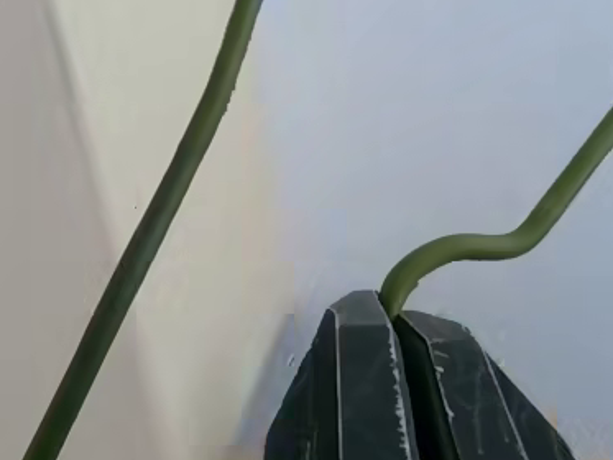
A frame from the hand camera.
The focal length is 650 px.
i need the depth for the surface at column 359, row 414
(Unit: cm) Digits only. 6
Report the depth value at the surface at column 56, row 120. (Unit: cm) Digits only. 36
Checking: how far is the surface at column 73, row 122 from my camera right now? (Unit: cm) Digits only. 38
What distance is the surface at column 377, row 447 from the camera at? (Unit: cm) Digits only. 6
